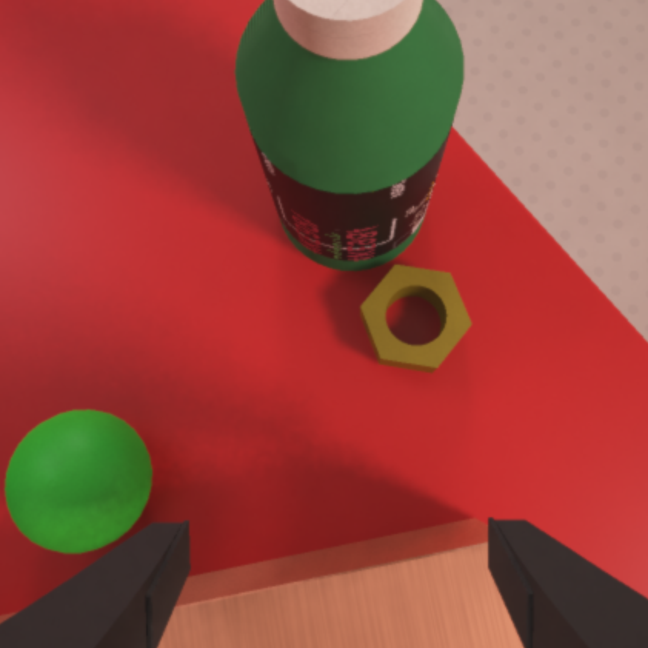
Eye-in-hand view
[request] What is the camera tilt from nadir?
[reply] 10°
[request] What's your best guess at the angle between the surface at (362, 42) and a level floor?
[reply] 90°
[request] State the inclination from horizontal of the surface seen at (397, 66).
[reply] 61°
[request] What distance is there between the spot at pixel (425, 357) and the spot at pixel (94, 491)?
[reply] 10.8 centimeters
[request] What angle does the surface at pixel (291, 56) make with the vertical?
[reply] 28°
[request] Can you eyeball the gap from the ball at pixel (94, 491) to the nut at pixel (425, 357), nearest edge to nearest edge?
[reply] 8.0 centimeters
